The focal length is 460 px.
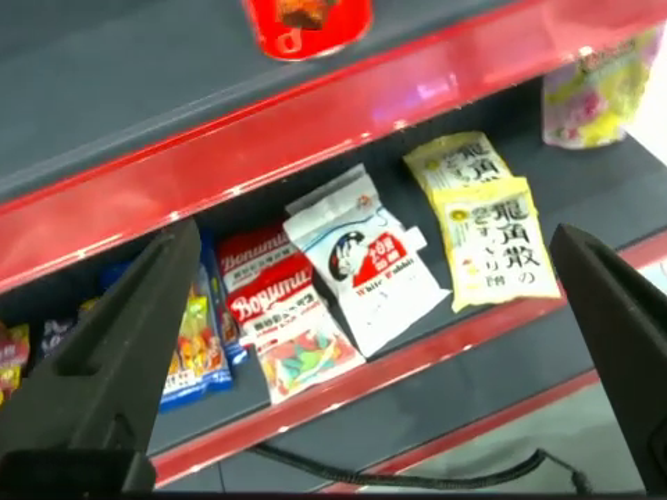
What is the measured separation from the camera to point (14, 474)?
0.063m

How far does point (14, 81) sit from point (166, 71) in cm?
11.3

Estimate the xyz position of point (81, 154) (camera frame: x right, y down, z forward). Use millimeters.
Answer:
(-125, -47, 232)

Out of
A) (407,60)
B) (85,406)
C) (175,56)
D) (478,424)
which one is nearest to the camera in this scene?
(85,406)

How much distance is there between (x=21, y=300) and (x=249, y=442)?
41.1cm

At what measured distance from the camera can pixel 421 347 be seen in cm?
58.2

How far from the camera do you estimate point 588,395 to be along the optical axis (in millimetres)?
954

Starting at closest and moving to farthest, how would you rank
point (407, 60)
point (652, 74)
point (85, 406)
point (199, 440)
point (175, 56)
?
point (85, 406) < point (407, 60) < point (175, 56) < point (199, 440) < point (652, 74)

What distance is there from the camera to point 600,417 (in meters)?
0.931

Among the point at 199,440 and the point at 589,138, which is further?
the point at 589,138

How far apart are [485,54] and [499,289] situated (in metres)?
0.382

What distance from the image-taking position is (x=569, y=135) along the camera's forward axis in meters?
0.681

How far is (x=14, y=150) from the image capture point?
0.811ft

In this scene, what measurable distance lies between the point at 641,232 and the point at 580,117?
0.186 metres

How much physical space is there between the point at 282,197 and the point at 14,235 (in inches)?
19.46

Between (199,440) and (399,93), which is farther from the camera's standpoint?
(199,440)

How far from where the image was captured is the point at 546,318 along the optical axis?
0.965 m

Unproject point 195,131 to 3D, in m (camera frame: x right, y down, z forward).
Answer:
(-0.068, -0.059, 0.230)

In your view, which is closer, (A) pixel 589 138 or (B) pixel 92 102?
(B) pixel 92 102

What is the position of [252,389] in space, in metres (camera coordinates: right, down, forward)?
(-0.102, 0.178, 0.581)

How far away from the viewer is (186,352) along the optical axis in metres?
0.597

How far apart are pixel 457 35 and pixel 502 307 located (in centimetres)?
41.5

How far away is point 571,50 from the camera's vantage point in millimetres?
257
